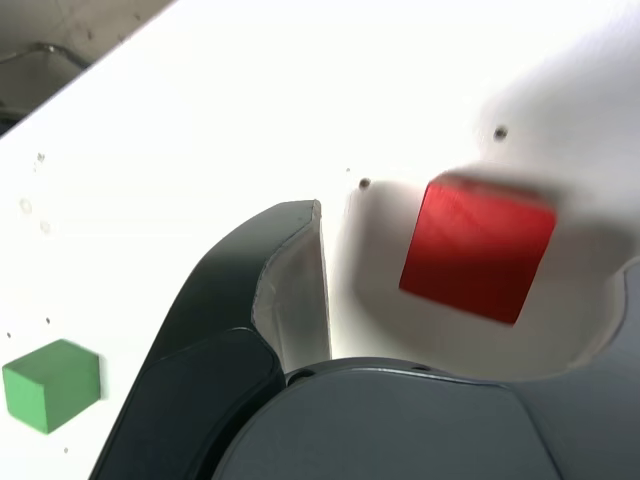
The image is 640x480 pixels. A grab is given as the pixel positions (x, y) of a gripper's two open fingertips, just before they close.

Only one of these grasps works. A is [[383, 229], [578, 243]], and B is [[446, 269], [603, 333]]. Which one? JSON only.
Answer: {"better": "A", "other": "finger_hits_object"}

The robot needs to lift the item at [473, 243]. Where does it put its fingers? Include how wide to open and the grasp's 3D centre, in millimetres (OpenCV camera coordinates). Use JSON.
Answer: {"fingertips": [[396, 212], [560, 259]], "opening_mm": 62, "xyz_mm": [61, -2, 152]}

